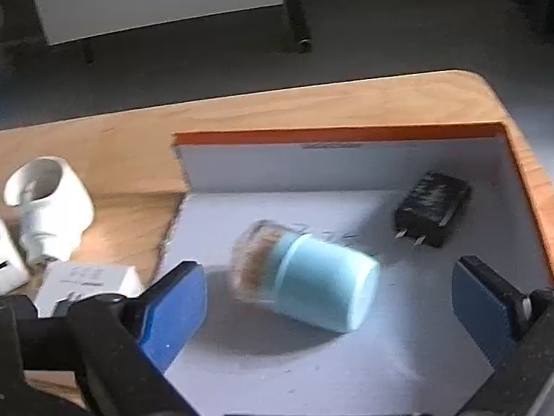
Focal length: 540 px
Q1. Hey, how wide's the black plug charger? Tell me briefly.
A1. That'd be about 3.5 cm.

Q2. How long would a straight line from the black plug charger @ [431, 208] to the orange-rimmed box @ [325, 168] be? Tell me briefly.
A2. It's about 7.9 cm.

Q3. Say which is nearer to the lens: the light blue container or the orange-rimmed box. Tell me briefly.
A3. Going with the light blue container.

